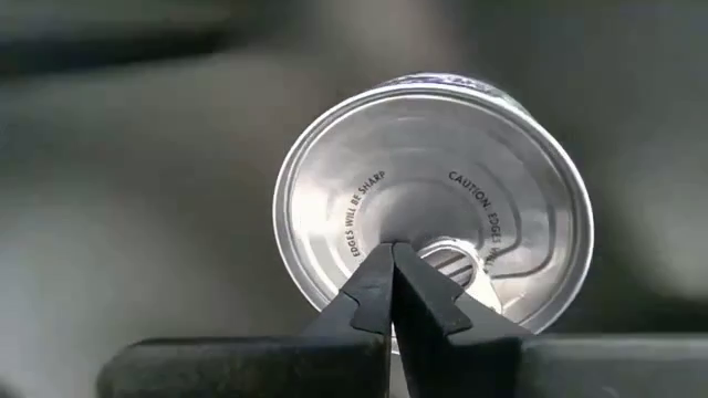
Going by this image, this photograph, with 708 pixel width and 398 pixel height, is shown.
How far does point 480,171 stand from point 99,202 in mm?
160

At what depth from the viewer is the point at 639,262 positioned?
122 millimetres

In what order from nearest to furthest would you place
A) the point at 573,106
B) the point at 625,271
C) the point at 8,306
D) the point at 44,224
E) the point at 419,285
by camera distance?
the point at 419,285
the point at 573,106
the point at 625,271
the point at 44,224
the point at 8,306

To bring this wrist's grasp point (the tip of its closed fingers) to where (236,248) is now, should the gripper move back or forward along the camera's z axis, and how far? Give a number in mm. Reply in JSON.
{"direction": "forward", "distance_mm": 46}

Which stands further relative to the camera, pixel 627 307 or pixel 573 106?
pixel 627 307

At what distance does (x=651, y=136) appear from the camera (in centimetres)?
10.3

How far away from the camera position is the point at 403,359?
3.46 inches

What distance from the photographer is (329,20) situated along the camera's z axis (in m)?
0.11

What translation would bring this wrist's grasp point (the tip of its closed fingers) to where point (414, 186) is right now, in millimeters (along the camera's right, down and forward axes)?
(7, -23, 5)

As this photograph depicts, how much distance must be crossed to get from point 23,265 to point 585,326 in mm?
272

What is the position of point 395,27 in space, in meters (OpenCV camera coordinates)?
(0.010, -0.050, 0.103)

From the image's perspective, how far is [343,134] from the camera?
0.11 metres

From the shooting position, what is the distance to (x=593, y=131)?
0.346ft

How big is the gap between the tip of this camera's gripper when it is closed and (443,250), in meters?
0.02

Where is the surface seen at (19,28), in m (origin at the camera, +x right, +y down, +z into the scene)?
(-0.120, -0.061, 0.126)

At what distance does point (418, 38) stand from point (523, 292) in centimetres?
8.7

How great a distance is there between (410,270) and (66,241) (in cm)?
18.0

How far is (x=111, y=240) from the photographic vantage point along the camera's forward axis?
0.551 ft

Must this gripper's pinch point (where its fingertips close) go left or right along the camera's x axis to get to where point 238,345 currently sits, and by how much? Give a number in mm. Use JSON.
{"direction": "left", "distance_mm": 22}

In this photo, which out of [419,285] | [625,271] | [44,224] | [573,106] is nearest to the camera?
[419,285]

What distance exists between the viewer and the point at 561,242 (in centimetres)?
11.1

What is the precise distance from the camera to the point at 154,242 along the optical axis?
163 mm

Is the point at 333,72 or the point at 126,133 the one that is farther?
the point at 126,133

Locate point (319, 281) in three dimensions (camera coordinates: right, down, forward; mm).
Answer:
(-15, 29, 131)

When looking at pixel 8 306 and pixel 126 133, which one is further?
pixel 8 306

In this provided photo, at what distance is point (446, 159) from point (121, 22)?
11.6cm

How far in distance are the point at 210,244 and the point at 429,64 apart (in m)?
0.12
